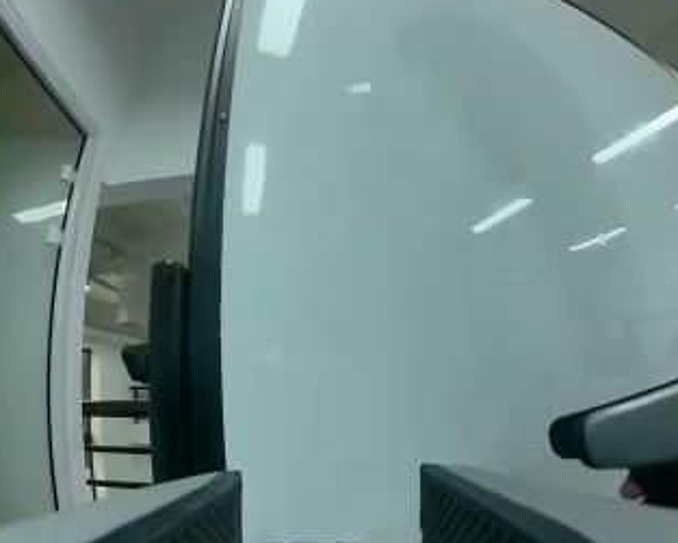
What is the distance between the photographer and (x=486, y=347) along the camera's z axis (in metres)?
0.212

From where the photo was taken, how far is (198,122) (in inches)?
65.36

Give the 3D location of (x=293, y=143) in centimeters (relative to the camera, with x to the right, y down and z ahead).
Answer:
(-3.1, -9.1, 22.7)

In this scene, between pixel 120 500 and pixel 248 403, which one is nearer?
pixel 120 500

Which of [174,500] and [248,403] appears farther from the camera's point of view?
[248,403]

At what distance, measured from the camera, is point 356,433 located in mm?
176

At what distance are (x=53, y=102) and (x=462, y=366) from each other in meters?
1.872

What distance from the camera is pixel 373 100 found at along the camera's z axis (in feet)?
0.843

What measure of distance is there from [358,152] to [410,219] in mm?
62

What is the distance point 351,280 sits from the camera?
8.08 inches

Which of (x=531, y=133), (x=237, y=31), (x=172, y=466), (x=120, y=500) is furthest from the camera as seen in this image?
(x=531, y=133)

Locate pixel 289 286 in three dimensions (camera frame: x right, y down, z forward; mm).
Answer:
(-30, 9, 195)

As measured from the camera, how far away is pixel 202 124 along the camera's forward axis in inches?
8.54

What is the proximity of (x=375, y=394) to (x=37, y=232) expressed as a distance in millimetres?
1617

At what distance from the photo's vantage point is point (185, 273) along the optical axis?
17.8cm

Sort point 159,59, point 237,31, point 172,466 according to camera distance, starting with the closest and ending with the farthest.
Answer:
point 172,466, point 237,31, point 159,59

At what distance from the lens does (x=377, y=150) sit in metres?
0.241

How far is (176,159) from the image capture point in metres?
1.589

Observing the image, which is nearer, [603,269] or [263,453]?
[263,453]

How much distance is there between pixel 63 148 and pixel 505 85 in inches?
71.00

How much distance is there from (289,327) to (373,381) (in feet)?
0.198

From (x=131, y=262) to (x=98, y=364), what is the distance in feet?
3.779

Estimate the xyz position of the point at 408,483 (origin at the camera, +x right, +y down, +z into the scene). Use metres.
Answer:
(0.044, 0.128, 0.173)
